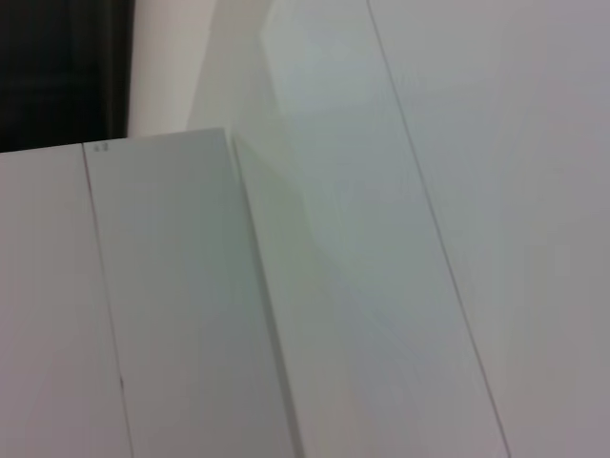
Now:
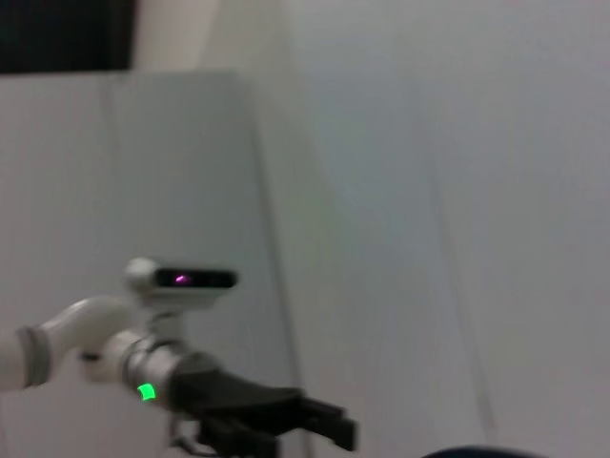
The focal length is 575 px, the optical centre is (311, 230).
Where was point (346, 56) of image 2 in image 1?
[314, 107]
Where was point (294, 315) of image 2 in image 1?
[292, 399]
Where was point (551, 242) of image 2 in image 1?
[580, 287]
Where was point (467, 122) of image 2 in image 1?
[455, 156]
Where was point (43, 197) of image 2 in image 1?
[7, 295]
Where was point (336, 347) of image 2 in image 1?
[341, 435]
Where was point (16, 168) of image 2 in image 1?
out of view
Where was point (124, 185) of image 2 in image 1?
[95, 273]
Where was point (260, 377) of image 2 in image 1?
out of view
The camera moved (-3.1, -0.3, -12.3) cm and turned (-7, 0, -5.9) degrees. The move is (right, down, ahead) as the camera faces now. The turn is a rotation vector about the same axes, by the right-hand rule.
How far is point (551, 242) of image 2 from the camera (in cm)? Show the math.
Match in image 1: (580, 287)
Lens distortion: small
With the camera's turn undone = (580, 287) rotated by (7, 0, 5.9) degrees = (574, 244)
Disparity in x = 574 − 551 = 23 px
Pixels from centre = 574 − 311 = 263 px
Depth = (focal length × move right − pixels from centre × move ahead) / disparity = (575 × (-3.1) − 263 × (-12.3)) / 23 = (-1782.5 − (-3234.9)) / 23 = 1452.4 / 23 = 63.1 cm
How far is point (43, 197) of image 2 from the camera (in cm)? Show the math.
Match in image 1: (7, 295)
Lens distortion: small
With the camera's turn undone = (7, 295) rotated by (7, 0, 5.9) degrees = (6, 193)
Disparity in x = 6 − 43 = -37 px
Pixels from centre = 6 − 311 = -305 px
Depth = (focal length × move right − pixels from centre × move ahead) / disparity = (575 × (-3.1) − (-305) × (-12.3)) / (-37) = (-1782.5 − 3751.5) / (-37) = -5534 / (-37) = 149.6 cm
